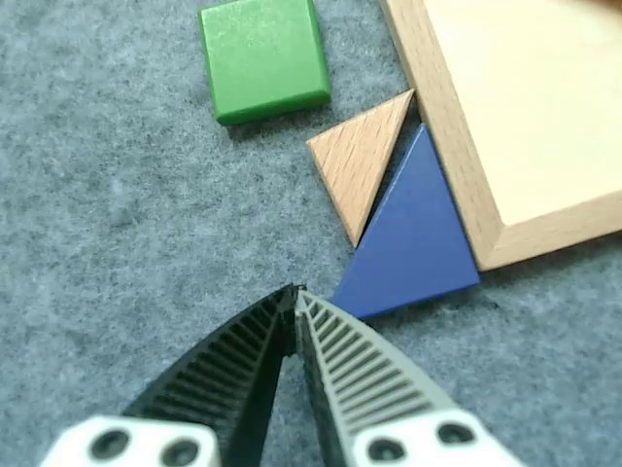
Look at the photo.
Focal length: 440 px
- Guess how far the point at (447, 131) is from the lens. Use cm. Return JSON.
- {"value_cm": 12.2}
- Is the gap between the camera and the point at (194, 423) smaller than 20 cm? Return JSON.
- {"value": true}
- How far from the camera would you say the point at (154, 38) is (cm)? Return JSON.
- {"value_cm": 14.3}
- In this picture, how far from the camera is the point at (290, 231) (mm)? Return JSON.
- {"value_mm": 134}
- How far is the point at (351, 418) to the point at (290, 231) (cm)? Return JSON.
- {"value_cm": 6.6}
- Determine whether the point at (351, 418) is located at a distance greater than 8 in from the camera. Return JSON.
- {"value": false}
